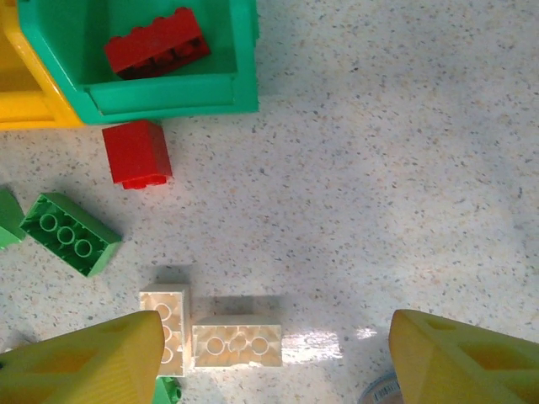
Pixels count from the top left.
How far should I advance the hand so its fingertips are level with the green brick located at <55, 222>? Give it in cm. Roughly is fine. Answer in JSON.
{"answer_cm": 15}

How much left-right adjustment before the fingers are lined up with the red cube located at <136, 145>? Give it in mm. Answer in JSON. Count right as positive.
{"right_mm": -93}

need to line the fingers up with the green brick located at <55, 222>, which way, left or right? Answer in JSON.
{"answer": "left"}

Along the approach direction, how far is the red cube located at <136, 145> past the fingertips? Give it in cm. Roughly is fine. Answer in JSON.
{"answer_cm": 15}

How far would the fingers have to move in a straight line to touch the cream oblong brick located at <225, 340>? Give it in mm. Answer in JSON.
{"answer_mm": 161}

